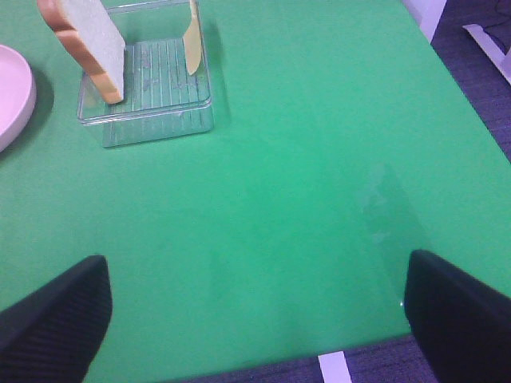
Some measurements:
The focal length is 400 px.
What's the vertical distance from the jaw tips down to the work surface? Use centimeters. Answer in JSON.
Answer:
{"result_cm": 21}
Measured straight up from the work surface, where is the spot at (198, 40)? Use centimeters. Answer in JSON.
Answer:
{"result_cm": 3}
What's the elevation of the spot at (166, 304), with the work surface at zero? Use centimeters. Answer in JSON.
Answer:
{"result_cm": 0}
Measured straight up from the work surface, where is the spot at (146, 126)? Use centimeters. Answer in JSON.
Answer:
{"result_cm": 2}
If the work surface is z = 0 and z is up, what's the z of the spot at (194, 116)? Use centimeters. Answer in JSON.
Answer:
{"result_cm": 2}
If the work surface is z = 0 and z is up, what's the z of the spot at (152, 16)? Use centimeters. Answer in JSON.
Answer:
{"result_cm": 2}
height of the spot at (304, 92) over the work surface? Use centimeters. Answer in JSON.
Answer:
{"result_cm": 0}
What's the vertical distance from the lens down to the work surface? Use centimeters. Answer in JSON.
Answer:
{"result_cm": 32}
